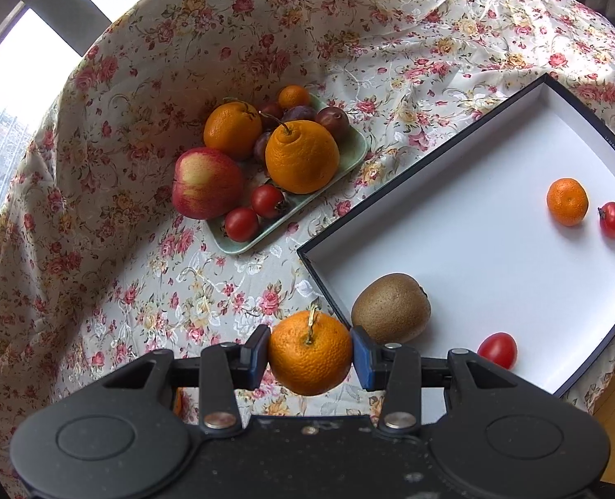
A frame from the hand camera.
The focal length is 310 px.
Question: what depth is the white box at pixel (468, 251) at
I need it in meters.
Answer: 0.233 meters

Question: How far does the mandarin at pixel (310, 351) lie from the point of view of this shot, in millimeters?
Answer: 117 millimeters

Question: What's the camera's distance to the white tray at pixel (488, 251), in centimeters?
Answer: 22.7 centimeters

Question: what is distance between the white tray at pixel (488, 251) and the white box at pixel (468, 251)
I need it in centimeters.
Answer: 1.9 centimeters

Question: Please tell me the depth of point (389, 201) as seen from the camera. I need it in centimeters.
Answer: 25.1 centimeters

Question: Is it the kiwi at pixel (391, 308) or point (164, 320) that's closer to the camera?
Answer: The kiwi at pixel (391, 308)

